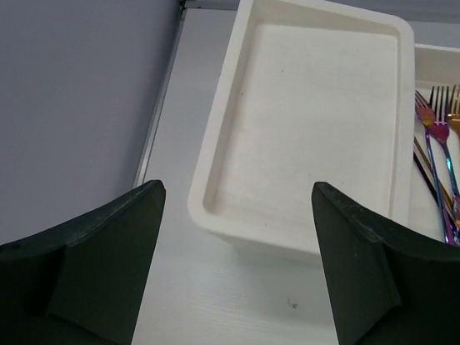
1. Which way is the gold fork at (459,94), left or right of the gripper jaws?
right
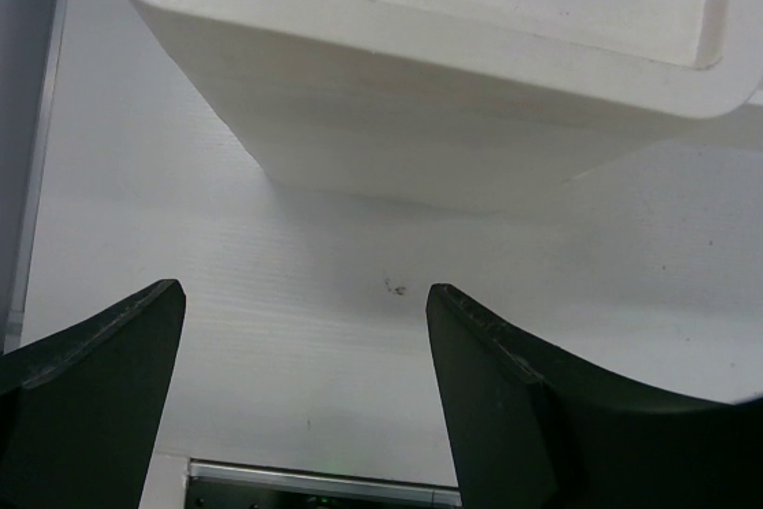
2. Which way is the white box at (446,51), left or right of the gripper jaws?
right
